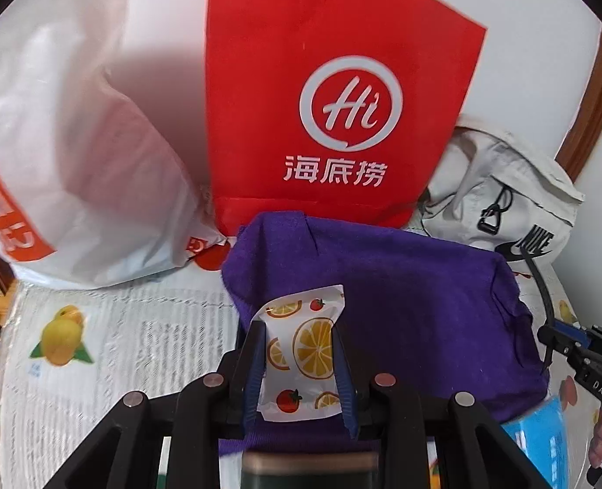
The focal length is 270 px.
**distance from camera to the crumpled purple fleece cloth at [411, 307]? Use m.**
0.258 m

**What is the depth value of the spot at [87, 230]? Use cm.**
14.0 cm

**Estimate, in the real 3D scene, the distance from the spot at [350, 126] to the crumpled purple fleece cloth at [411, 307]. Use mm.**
187 mm

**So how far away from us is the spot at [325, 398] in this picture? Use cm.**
10.4 cm

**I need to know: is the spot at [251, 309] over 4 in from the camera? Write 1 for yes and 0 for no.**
1

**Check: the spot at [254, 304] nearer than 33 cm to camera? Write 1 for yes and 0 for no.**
1

